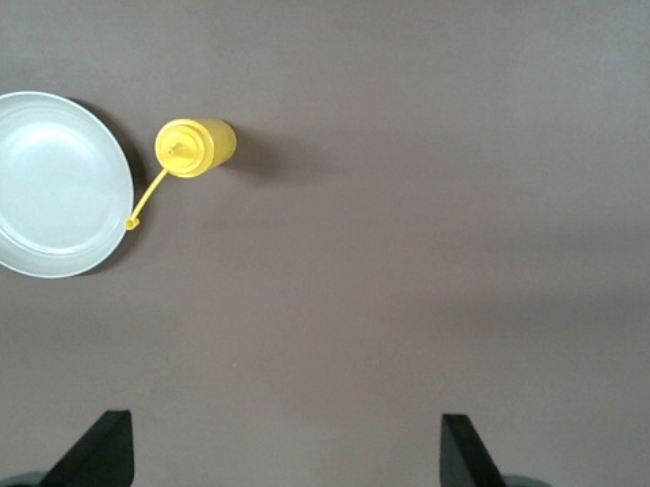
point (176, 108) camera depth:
55.2 centimetres
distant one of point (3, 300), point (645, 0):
Point (3, 300)
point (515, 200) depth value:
56.5 centimetres
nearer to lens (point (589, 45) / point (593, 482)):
Point (589, 45)
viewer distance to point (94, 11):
53.2 centimetres
